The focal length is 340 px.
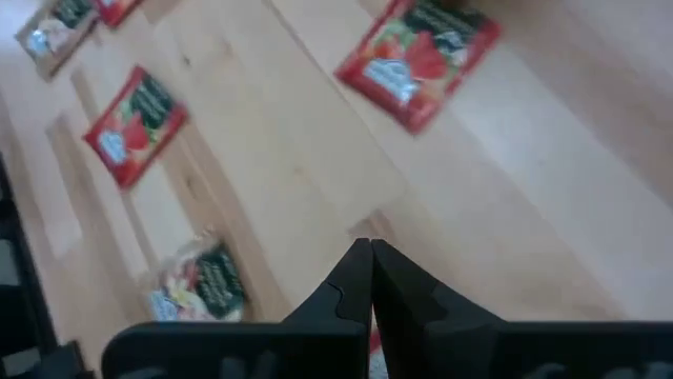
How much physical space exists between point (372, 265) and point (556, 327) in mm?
52

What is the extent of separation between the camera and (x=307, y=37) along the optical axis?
224mm

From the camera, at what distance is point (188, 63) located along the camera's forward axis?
253mm

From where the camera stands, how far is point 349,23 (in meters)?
0.22

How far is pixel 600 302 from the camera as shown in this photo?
6.09 inches

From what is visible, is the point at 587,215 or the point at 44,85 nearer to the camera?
the point at 587,215

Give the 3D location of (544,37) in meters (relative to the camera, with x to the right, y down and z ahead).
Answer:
(0.110, -0.082, 0.180)

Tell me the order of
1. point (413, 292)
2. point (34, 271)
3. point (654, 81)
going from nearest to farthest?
point (413, 292), point (654, 81), point (34, 271)

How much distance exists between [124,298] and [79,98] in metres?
0.17

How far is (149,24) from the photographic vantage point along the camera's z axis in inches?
10.71

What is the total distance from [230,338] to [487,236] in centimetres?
16.3

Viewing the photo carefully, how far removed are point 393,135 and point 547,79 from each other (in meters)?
0.08

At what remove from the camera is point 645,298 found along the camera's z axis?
15.0cm

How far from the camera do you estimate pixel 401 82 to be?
19.7 cm

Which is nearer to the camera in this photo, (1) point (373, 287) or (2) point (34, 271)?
(1) point (373, 287)

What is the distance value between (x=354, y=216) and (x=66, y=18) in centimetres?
31.9

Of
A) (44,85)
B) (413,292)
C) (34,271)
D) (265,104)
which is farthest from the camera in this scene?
(44,85)

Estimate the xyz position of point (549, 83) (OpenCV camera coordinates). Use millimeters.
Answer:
(110, -56, 175)

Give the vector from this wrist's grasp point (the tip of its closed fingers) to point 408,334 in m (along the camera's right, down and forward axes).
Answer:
(0.004, 0.010, -0.042)

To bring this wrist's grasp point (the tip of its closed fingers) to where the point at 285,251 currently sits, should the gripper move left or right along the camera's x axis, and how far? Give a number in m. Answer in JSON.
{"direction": "left", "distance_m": 0.042}

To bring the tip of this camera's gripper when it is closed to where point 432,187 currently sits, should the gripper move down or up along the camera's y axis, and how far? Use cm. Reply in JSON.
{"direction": "up", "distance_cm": 2.0}

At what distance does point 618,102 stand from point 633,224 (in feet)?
0.19

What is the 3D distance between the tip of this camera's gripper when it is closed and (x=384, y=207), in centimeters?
8.5

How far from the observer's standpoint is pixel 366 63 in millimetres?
206

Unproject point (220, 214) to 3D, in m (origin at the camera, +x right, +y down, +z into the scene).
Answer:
(-0.077, 0.015, 0.224)

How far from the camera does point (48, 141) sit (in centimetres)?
28.7

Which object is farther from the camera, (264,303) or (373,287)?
(264,303)
